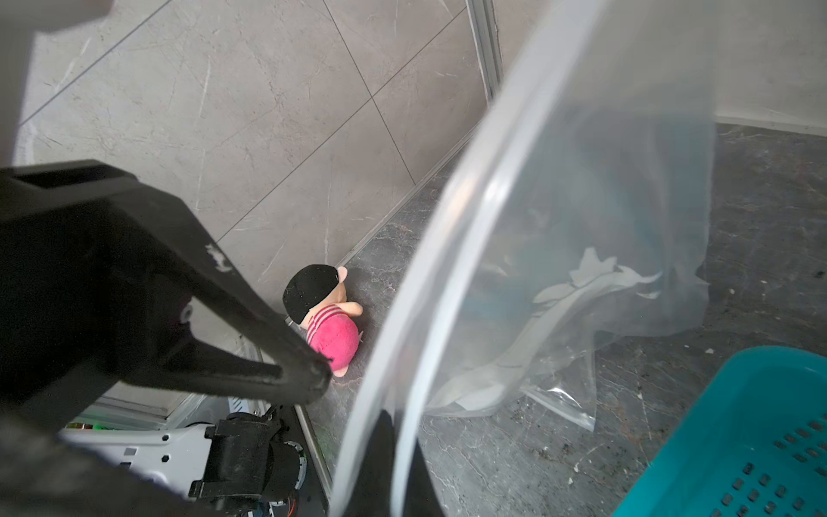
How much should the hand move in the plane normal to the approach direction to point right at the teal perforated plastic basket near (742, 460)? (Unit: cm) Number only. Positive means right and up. (28.4, -15.9)
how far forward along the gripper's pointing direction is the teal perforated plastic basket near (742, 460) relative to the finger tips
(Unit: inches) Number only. 3.4
